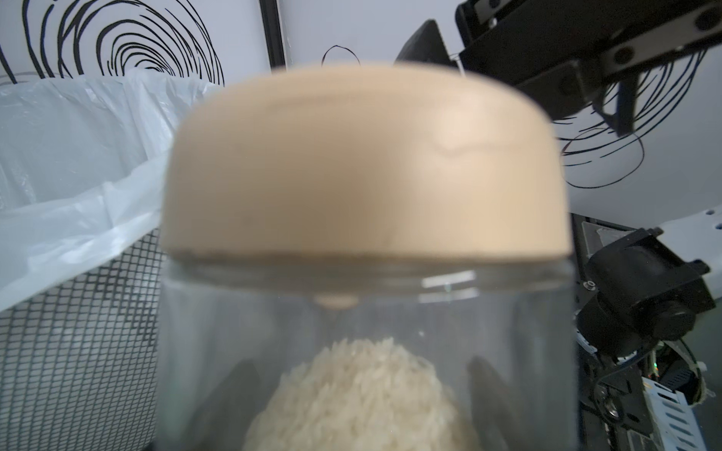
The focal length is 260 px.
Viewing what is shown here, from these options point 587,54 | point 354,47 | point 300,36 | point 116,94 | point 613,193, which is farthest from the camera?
point 300,36

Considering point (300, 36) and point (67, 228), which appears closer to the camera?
point (67, 228)

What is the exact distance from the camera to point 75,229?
0.080 metres

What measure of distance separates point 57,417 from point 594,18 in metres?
0.282

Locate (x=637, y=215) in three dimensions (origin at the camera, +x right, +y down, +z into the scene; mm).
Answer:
(541, -19, 501)

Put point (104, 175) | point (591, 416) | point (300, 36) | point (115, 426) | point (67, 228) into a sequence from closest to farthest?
point (67, 228), point (115, 426), point (104, 175), point (591, 416), point (300, 36)

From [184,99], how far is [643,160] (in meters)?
0.693

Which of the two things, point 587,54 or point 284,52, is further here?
point 284,52

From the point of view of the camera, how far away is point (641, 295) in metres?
0.253

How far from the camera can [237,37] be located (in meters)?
0.591

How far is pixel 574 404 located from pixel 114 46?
0.805 metres

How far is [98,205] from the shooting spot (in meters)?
0.086

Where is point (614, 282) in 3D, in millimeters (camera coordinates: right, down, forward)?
(273, 57, 275)

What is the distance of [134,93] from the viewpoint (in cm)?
23.0

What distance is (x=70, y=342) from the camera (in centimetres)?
10.6

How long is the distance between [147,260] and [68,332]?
0.120 feet

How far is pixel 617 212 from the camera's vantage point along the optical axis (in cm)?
51.5

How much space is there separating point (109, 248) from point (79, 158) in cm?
25.4

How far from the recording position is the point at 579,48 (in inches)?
4.01

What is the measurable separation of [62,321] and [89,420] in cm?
7.0

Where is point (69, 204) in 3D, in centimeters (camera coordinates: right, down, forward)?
(-9.6, -0.7, 8.4)

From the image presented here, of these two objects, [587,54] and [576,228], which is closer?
[587,54]

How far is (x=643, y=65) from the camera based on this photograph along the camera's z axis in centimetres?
9.8
